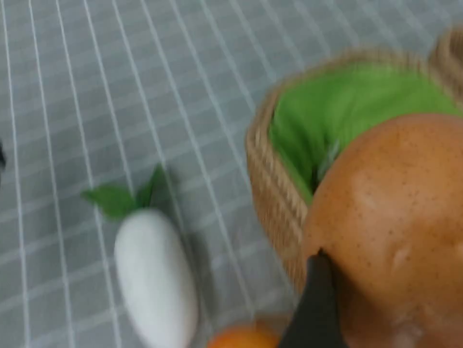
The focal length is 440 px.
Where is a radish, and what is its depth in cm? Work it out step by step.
Pixel: (155, 274)
Edge pixels: (118, 275), (183, 252)
Size in pixels = √((183 - 118)² + (275 - 252)²) = 69 px
Real size ≈ 6.0 cm
Depth = focal length · real size / size in pixels = 440 · 6.0 / 69 = 38.3 cm
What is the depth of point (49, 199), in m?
0.479
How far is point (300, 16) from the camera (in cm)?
62.1
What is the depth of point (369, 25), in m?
0.595
